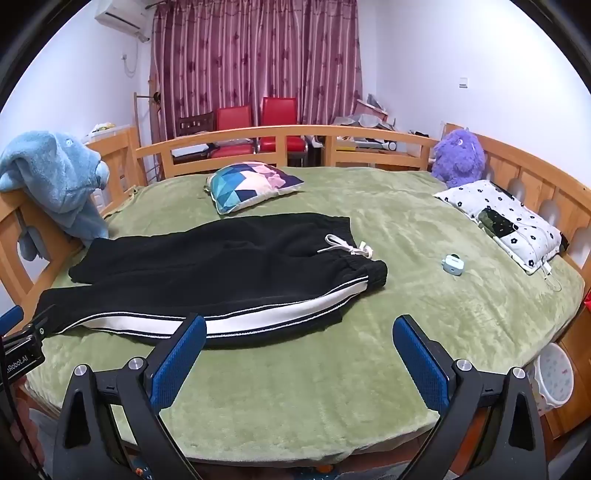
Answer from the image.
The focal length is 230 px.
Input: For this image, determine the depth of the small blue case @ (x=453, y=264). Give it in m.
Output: about 0.51 meters
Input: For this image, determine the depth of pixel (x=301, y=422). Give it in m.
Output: about 0.26 meters
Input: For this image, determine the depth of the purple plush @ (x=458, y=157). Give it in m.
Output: about 1.00 meters
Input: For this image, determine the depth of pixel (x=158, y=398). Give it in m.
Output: about 0.05 meters
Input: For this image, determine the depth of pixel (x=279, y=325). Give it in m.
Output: about 0.37 meters
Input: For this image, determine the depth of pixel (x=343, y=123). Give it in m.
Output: about 1.98 meters
